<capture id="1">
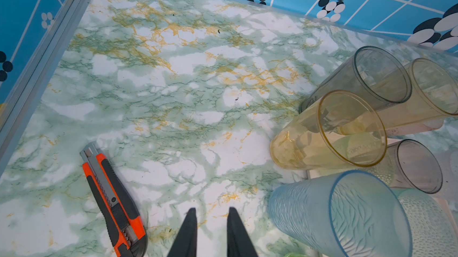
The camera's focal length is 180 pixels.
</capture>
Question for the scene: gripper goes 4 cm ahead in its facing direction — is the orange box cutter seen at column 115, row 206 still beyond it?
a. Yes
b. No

a.

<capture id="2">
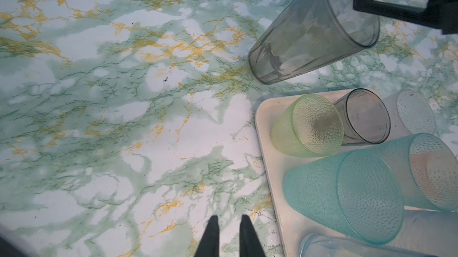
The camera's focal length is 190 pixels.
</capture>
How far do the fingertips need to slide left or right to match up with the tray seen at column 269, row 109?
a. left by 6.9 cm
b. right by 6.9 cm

b.

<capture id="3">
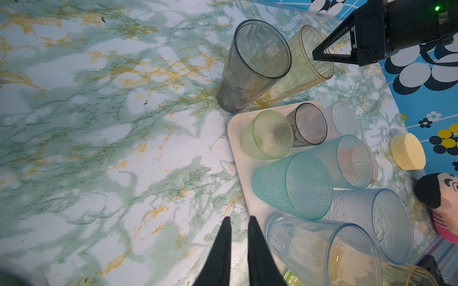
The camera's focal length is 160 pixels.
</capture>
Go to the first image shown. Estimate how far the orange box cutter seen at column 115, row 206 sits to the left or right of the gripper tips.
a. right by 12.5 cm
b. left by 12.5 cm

b.

